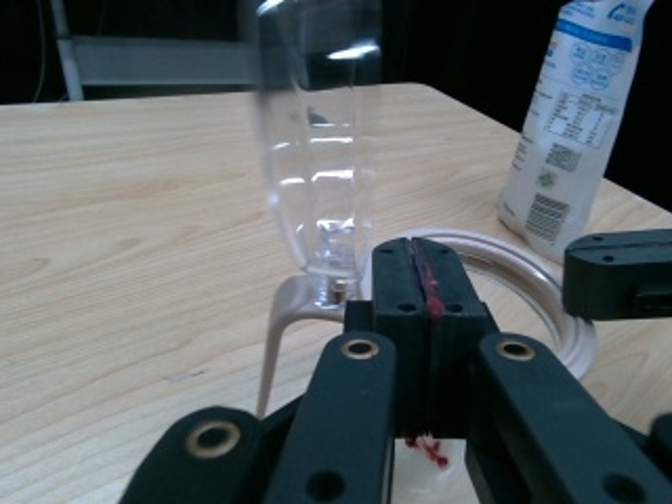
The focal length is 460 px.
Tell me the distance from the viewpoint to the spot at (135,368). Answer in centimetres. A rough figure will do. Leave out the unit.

22

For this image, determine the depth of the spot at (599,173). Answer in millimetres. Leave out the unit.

294

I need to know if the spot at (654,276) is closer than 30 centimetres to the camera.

Yes

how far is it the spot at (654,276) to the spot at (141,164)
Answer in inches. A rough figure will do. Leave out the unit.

14

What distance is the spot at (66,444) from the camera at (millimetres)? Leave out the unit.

188

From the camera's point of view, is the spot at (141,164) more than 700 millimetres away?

No

